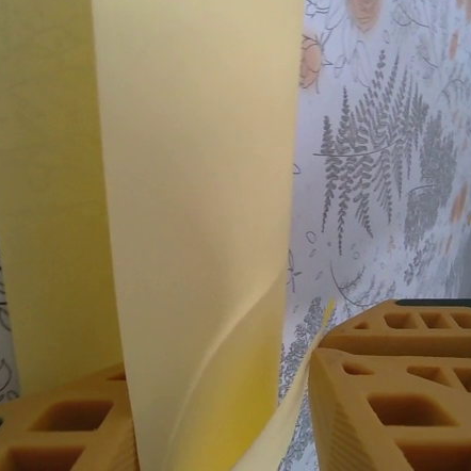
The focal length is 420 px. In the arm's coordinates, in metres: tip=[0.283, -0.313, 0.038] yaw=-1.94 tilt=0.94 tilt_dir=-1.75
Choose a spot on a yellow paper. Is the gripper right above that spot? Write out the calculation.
Yellow paper: at (28, 6)
Spot straight below the gripper: (207, 356)
Gap right in the picture ~ -0.023 m
Gap up in the picture ~ 0.075 m
Picture right, in the arm's axes = (cos(yaw), sin(yaw)) = (cos(-1.94), sin(-1.94)) = (-0.361, -0.933)
Picture up, in the arm's axes = (-sin(yaw), cos(yaw)) = (0.933, -0.361)
Move = gap right * picture right + gap up * picture up = -0.023 * (-0.361, -0.933) + 0.075 * (0.933, -0.361) = (0.078, -0.006) m
Target = tip + move = (0.283, -0.313) + (0.078, -0.006) = (0.361, -0.319) m
Distance to move = sqrt(0.078**2 + (-0.006)**2) = 0.078 m
Lined up (within 0.02 m)? 0.078 >= 0.02, so no
